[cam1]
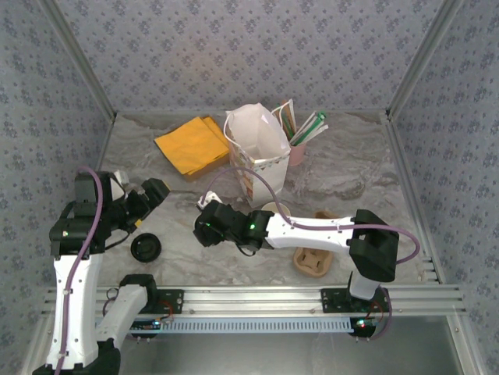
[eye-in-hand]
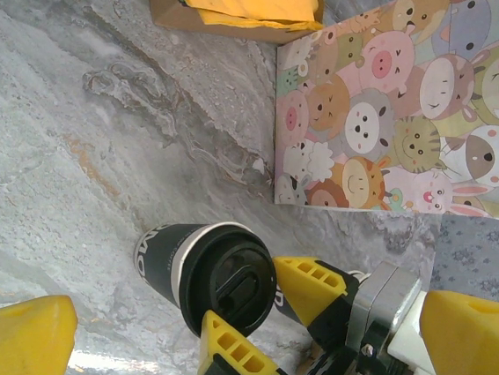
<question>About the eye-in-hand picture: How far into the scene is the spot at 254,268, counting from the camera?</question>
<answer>The camera is 0.267 m from the spot at 254,268.</answer>
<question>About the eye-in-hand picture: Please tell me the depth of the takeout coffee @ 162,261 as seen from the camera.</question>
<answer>The takeout coffee @ 162,261 sits about 0.276 m away.</answer>
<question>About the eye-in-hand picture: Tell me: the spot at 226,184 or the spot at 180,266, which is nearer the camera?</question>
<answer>Should be the spot at 180,266.</answer>
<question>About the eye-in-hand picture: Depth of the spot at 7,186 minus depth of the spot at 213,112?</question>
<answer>My estimate is -0.128 m.</answer>
